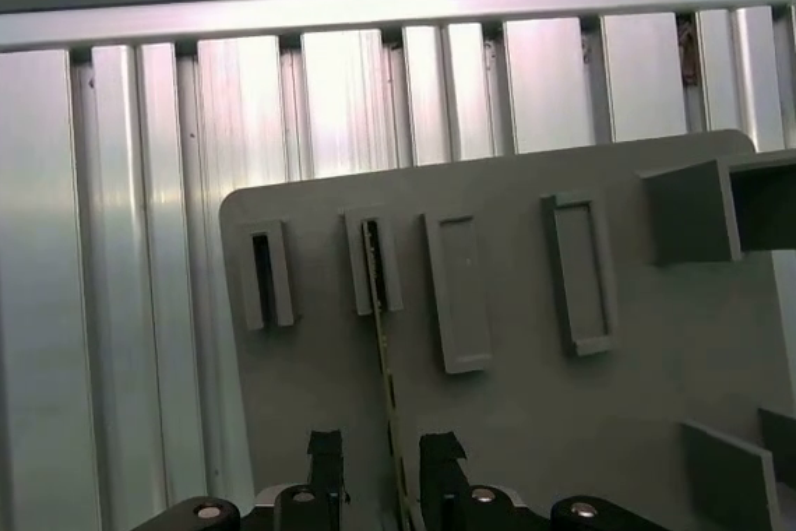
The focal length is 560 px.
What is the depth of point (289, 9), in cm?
21.4
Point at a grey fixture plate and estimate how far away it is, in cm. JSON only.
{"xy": [555, 421], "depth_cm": 20.4}
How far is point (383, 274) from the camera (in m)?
0.184
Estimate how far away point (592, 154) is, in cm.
20.9
